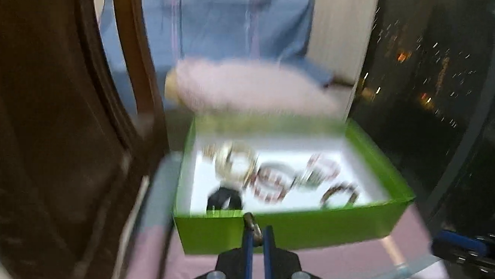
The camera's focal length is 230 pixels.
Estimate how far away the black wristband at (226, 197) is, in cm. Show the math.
Real size ≈ 3.6 cm
Endpoints: (208, 198), (240, 197)
Size in the image = √((240 − 208)² + (198 − 197)²) = 32 px
Depth = focal length × real size / size in the image = 230 × 3.6 / 32 = 25.9 cm
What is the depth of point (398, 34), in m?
0.822
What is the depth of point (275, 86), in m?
0.501
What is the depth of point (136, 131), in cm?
23.0
